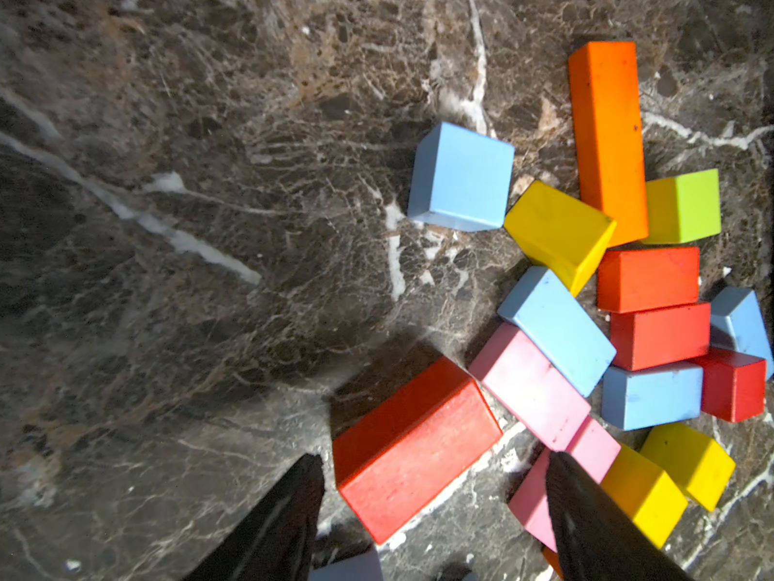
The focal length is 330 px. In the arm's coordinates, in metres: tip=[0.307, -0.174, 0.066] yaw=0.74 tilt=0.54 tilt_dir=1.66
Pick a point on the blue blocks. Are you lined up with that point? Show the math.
Blue blocks: pixel (459, 177)
Going straight down, the gripper lands at: (407, 429)
Gap right in the picture ≈ 0.017 m
Gap up in the picture ≈ 0.084 m
Picture right, in the arm's axes = (cos(yaw), sin(yaw)) = (cos(0.74), sin(0.74)) = (0.738, 0.674)
Picture up, in the arm's axes = (-sin(yaw), cos(yaw)) = (-0.674, 0.738)
Move = gap right * picture right + gap up * picture up = 0.017 * (0.738, 0.674) + 0.084 * (-0.674, 0.738) = (-0.044, 0.073) m
New position = tip + move = (0.307, -0.174) + (-0.044, 0.073) = (0.263, -0.101) m
Length of the move = sqrt((-0.044)^2 + 0.073^2) = 0.085 m
Lined up (within 0.02 m)? 0.085 >= 0.02, so no
